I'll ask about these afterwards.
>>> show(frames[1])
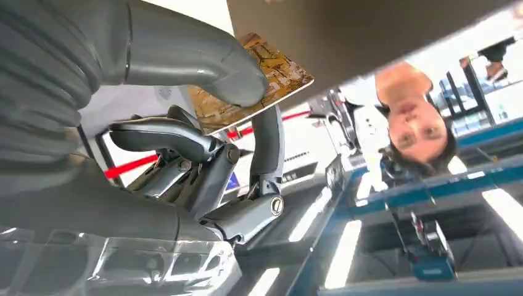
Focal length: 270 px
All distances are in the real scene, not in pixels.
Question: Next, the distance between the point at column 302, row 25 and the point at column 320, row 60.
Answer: 54 mm

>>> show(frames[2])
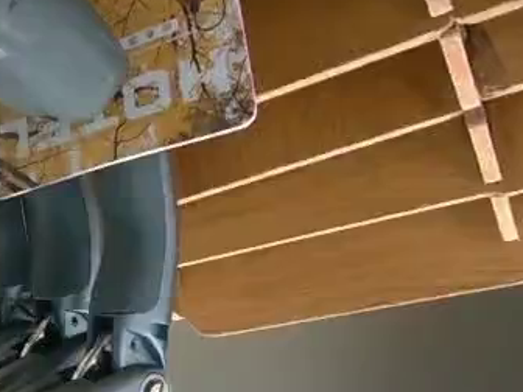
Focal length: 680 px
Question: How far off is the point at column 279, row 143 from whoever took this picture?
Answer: 168 mm

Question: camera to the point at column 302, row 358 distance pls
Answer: 311 mm

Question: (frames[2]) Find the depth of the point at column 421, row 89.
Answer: 160 mm

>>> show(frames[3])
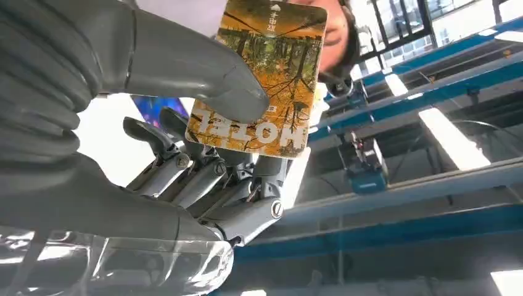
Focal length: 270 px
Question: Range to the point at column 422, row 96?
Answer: 3752 mm

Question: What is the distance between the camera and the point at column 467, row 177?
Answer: 1930 mm

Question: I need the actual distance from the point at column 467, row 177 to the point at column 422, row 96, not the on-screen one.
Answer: 2198 mm

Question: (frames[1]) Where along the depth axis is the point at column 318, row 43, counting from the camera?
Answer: 292 mm

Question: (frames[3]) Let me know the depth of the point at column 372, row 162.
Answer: 2028 mm

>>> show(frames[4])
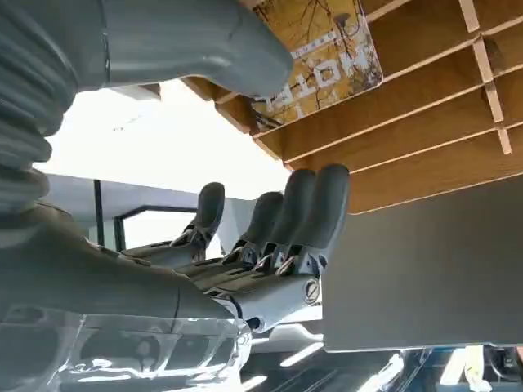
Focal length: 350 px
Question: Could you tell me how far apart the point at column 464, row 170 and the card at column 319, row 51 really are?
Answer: 109 mm

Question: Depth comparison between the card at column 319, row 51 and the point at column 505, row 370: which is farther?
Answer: The point at column 505, row 370

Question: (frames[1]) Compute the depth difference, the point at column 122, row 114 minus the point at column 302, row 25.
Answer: 2773 mm

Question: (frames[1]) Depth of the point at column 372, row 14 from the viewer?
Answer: 264 mm

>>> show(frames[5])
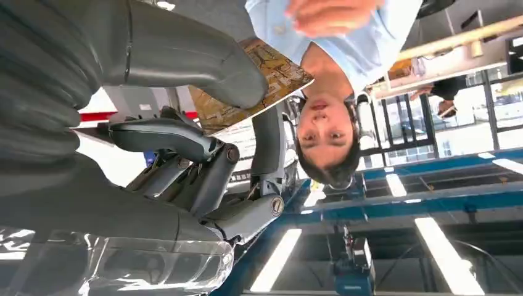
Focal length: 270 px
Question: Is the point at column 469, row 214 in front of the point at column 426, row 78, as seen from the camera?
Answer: Nope

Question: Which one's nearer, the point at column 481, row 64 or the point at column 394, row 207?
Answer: The point at column 481, row 64

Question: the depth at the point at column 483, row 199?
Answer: 3463 mm

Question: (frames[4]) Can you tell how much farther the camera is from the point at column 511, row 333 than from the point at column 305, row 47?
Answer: 89 mm

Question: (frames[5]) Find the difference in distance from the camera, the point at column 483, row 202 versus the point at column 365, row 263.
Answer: 1552 mm

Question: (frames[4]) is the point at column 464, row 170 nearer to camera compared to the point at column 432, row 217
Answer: Yep

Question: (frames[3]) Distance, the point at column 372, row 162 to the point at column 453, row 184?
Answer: 614 mm

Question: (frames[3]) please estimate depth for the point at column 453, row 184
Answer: 1981 mm

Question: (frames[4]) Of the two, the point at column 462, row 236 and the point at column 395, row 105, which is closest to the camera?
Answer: The point at column 395, row 105

